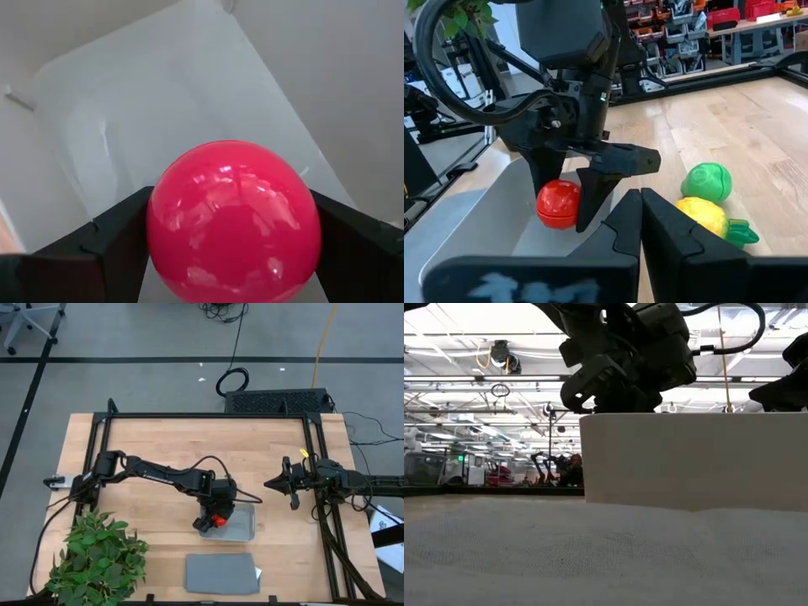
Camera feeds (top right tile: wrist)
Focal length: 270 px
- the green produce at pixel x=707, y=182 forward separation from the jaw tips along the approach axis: 0.183 m
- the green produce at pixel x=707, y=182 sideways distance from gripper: right: 0.097 m
